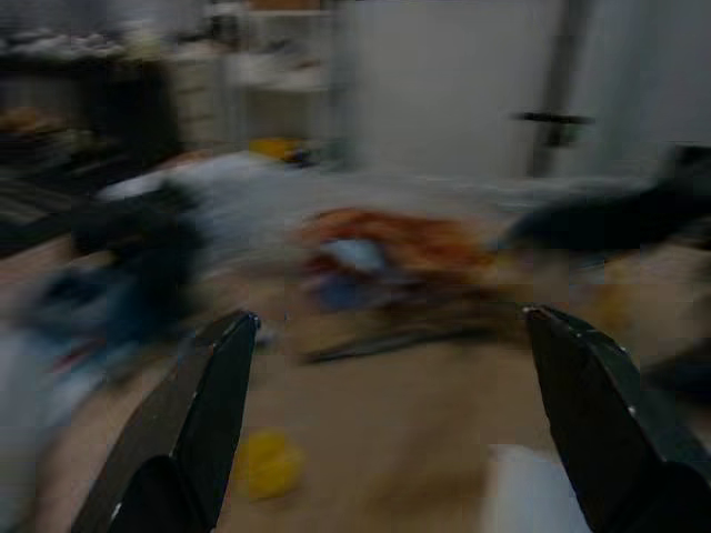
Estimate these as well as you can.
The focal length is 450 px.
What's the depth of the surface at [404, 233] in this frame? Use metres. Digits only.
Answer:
0.334
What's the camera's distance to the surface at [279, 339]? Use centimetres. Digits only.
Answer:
31.6
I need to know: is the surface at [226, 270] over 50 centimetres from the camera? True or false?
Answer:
False
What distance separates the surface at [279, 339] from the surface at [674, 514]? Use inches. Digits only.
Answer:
10.7
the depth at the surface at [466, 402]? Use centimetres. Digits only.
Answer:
26.7
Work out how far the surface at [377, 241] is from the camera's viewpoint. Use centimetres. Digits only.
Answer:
32.6
